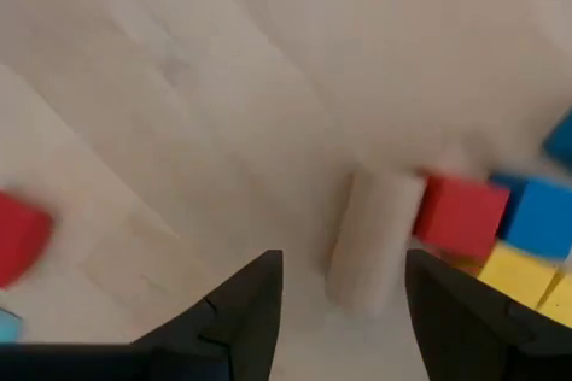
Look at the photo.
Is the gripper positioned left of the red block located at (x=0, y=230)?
Nope

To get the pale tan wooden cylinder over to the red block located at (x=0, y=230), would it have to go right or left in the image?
Left

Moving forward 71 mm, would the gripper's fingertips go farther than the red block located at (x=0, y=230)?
Yep

